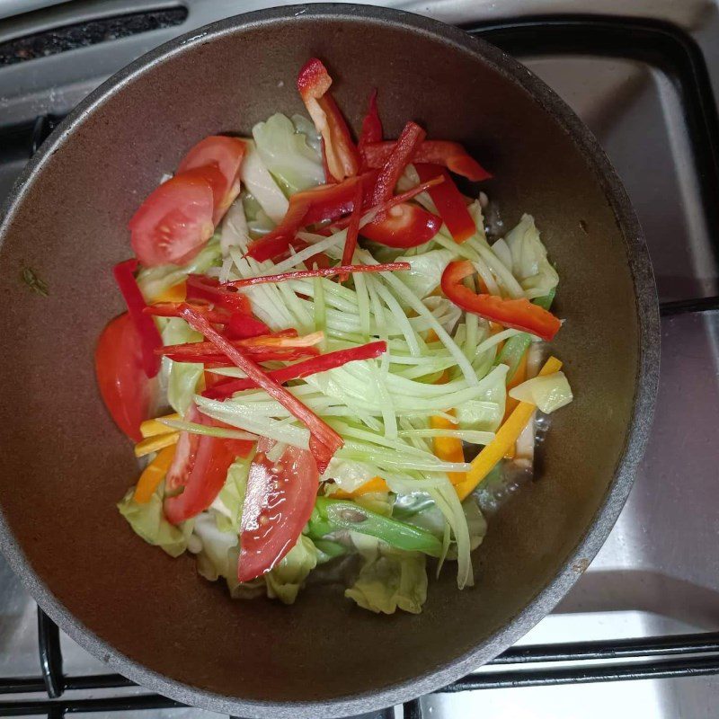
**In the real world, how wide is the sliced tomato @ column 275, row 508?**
Roughly 2.5cm.

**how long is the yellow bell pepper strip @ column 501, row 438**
Roughly 6.4cm.

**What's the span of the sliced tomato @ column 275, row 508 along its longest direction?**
Roughly 5.2cm.

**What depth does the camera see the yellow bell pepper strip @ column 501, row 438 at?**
Roughly 31.0cm.

